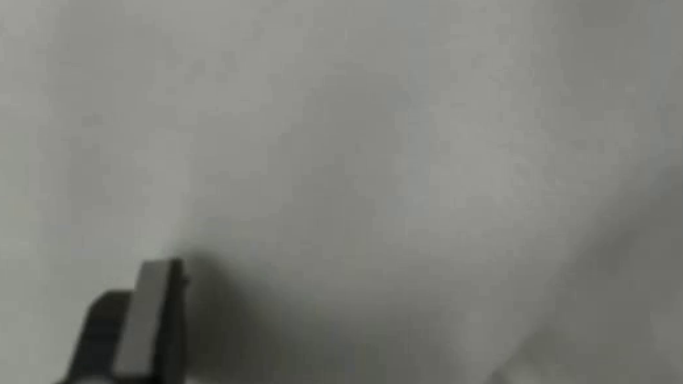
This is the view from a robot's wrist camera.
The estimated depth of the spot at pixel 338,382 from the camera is 7.0 in.
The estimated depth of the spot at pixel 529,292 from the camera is 6.7 in.
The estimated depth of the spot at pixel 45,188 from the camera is 7.0 in.
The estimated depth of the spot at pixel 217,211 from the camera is 6.8 in.
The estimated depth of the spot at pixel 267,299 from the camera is 6.8 in.
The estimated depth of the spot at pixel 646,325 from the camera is 7.2 in.
